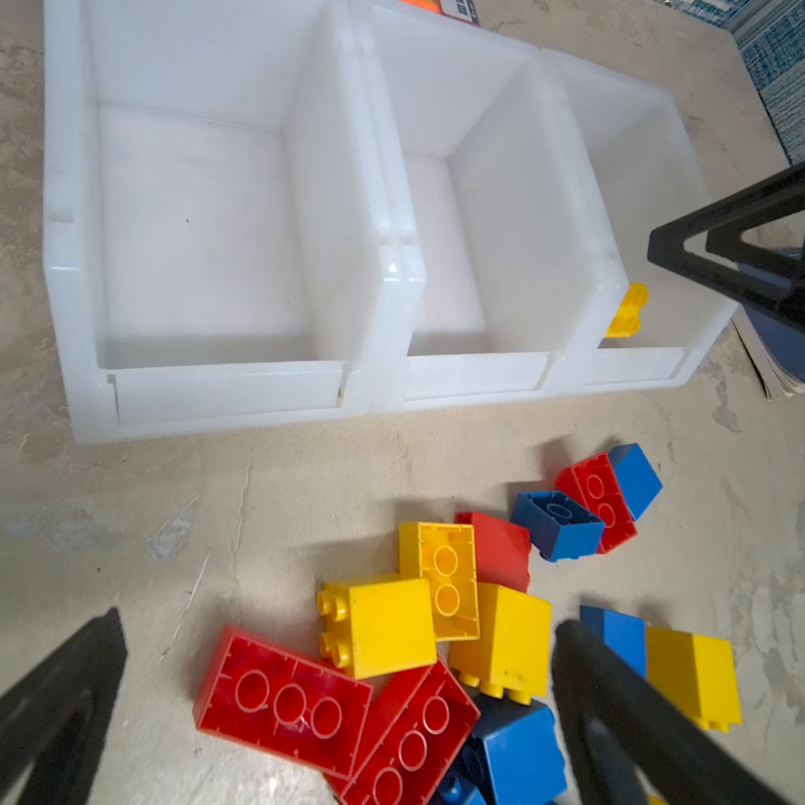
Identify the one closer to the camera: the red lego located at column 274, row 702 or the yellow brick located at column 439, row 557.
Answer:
the red lego
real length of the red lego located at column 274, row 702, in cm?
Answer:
roughly 6.7 centimetres
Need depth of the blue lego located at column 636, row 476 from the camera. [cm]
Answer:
roughly 28.9 centimetres
